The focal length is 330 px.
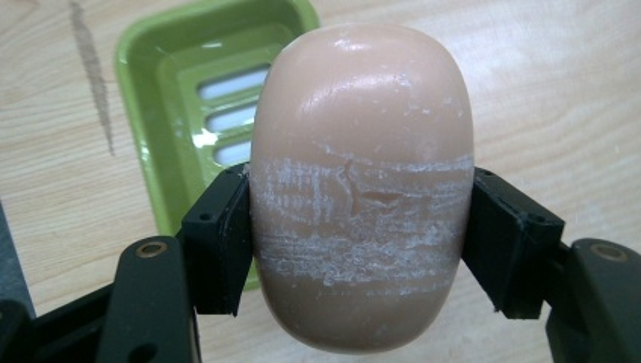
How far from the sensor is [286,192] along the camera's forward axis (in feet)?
0.246

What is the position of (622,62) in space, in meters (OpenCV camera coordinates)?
(0.156, -0.062, 0.169)

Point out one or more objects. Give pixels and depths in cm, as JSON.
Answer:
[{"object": "green slotted soap dish", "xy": [174, 97], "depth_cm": 16.4}]

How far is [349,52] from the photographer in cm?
7.1

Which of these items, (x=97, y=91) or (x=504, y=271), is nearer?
(x=504, y=271)

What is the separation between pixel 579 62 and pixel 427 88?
0.513 feet

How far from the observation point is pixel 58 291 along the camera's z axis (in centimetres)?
18.6

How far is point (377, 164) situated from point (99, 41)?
19.2 centimetres

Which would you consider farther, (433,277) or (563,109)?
(563,109)

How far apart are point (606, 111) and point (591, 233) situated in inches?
2.53

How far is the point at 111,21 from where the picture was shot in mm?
183

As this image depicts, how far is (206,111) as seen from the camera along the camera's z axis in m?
0.166

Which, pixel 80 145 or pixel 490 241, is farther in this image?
pixel 80 145

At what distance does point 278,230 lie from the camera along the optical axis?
0.078 metres

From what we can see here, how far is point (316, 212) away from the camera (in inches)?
2.94

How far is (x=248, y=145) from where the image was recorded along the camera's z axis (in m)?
0.167

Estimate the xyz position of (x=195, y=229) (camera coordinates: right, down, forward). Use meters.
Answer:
(-0.026, 0.010, 0.067)

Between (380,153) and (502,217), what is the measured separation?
3.1 centimetres
